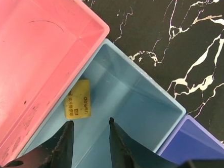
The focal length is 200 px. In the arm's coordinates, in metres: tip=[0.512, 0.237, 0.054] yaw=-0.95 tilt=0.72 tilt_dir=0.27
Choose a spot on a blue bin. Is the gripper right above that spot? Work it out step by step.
Blue bin: pixel (131, 109)
Where the gripper would land: (83, 118)
Error right in the image ≈ 0.047 m
Error up in the image ≈ 0.003 m
Image right, in the arm's axes = (cos(yaw), sin(yaw)) = (cos(-0.95), sin(-0.95)) = (0.582, -0.813)
Image up, in the arm's axes = (-sin(yaw), cos(yaw)) = (0.813, 0.582)
Move = error right × image right + error up × image up = 0.047 × (0.582, -0.813) + 0.003 × (0.813, 0.582) = (0.030, -0.036) m
New position = tip + move = (0.512, 0.237) + (0.030, -0.036) = (0.542, 0.201) m
Length of the move = √(0.030² + (-0.036)²) = 0.047 m
Lined up (within 0.02 m)? 0.047 ≥ 0.02, so no
